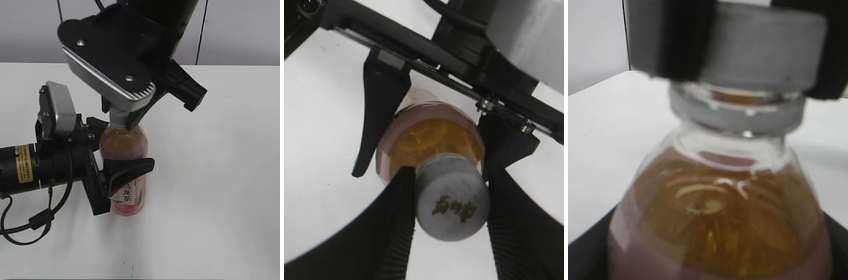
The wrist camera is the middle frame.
measured fingertip distance to the cap at (452,204) (cm)	1.3
